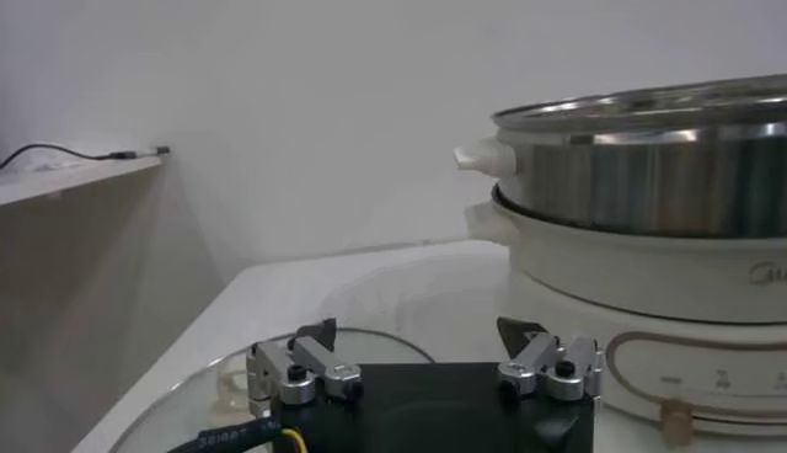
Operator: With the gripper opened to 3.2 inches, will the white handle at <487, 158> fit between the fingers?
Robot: yes
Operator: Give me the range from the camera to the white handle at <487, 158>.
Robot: 0.320 meters
